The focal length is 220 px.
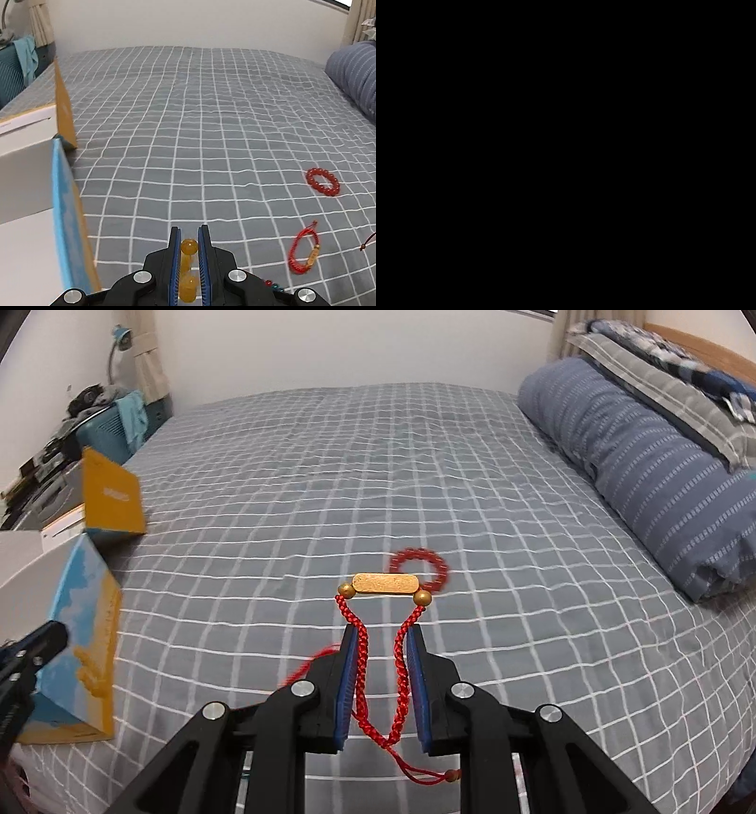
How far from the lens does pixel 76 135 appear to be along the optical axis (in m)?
0.502

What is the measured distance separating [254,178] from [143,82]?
1.944ft

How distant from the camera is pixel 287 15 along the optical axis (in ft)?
3.093

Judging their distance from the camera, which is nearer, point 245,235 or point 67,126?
point 245,235

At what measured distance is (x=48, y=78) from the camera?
0.886 m

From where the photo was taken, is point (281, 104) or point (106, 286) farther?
point (281, 104)

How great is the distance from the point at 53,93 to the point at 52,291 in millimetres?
798

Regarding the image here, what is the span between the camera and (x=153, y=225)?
29.1cm

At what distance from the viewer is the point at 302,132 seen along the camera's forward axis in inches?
21.12

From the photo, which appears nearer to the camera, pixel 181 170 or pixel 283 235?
pixel 283 235

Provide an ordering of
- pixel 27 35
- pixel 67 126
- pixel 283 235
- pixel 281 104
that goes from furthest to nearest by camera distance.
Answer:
pixel 27 35
pixel 281 104
pixel 67 126
pixel 283 235

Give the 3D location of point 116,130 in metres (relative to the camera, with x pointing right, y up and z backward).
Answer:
(-0.171, 0.057, -0.516)

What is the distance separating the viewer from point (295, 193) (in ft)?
1.136

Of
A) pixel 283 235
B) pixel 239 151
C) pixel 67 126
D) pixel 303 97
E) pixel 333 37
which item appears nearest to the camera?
pixel 283 235

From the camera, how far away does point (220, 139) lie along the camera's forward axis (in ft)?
1.594

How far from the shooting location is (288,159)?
42.9cm

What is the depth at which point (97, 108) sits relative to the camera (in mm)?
626

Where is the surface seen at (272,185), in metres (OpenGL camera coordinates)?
(0.146, -0.054, -0.363)

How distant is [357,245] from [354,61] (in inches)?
32.95

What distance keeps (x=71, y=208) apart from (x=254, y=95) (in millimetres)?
657

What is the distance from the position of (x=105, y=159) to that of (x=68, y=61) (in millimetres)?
899

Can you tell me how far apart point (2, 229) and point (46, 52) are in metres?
1.183

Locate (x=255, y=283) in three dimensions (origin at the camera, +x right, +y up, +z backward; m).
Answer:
(0.023, -0.044, -0.065)
